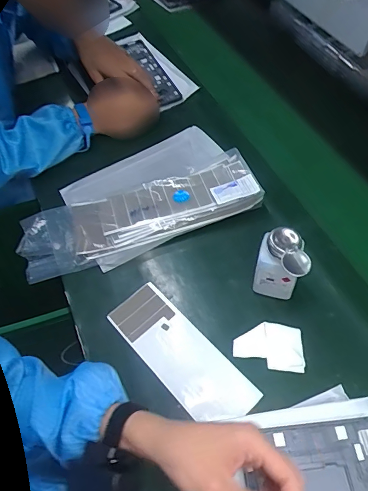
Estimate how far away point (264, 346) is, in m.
0.502
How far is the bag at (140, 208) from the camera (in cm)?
62.9
